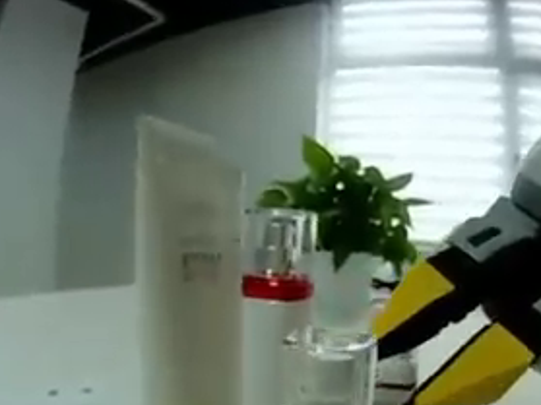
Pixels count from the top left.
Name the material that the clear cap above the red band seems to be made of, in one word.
Plastic
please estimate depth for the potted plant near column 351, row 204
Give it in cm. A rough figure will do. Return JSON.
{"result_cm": 88}
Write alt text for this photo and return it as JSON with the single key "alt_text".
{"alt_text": "A pale tube and a clear-capped bottle with a red band stand in front of a leafy green potted plant, with a bright window behind and black and yellow machinery at the right."}
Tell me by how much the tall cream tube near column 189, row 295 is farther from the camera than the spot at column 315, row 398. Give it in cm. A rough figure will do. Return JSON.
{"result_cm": 2}
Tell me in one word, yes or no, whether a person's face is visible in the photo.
No
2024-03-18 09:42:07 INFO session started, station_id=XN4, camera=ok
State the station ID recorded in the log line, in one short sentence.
The station ID is XN4.
